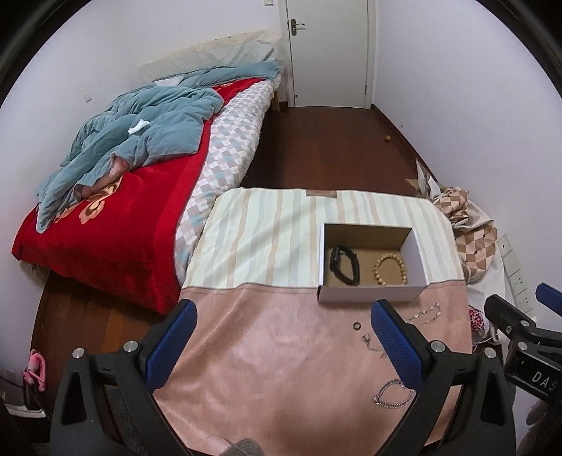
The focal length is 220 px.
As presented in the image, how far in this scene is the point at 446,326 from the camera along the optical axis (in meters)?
0.29

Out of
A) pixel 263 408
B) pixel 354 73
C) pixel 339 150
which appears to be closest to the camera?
pixel 263 408

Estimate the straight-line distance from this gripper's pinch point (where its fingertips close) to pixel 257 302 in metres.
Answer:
0.24

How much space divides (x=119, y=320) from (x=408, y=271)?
3.828ft

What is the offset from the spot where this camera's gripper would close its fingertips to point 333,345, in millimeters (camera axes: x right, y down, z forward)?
(82, 137, 177)

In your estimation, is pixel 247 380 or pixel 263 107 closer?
pixel 247 380

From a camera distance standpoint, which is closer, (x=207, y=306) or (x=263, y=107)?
(x=207, y=306)

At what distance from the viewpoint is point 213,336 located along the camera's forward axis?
0.32 metres

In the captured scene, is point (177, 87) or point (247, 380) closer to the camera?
point (247, 380)

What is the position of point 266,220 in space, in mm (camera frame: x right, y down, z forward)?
(-36, -38, 469)

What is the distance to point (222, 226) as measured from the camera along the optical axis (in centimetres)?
46.7

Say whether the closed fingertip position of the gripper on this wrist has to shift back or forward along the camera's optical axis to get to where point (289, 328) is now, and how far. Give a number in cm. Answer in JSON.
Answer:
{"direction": "forward", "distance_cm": 20.0}

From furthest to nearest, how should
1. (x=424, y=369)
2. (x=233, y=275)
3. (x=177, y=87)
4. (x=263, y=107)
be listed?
1. (x=263, y=107)
2. (x=177, y=87)
3. (x=233, y=275)
4. (x=424, y=369)

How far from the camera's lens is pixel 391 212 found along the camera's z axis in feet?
1.52

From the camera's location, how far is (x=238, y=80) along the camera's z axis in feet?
4.31

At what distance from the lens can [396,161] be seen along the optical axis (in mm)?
1345

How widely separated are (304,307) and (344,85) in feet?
7.76

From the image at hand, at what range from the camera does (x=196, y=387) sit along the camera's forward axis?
0.27 m

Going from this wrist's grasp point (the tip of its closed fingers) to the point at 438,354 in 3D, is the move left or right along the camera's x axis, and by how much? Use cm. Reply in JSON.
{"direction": "right", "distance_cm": 6.0}

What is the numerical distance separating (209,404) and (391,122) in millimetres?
2231

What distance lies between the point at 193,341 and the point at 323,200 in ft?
1.33

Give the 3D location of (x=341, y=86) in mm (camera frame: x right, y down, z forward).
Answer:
(634, -1624, 1823)

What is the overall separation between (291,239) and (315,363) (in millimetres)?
241

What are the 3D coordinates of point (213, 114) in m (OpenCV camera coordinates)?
(-0.303, -0.543, 0.795)

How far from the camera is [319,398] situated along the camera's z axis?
0.26 m

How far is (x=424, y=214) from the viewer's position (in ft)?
1.46

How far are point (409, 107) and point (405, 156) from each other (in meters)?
0.41
